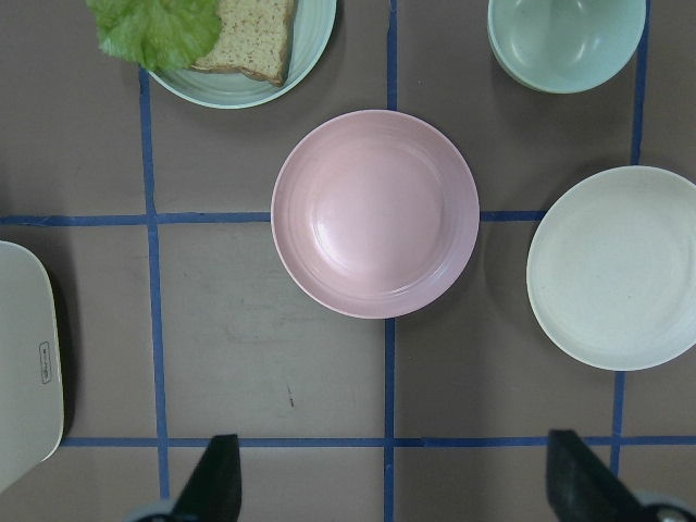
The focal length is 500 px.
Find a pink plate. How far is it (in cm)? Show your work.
Location: (375, 201)
Endpoints: (374, 110), (374, 318)
Size in the image = 318 - 110 = 208 px
Actual size ≈ 20.6 cm
Depth = focal length · actual size / size in the image = 500 · 20.6 / 208 = 49.5 cm
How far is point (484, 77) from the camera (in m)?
0.493
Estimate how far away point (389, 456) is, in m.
0.541
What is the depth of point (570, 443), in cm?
13.5
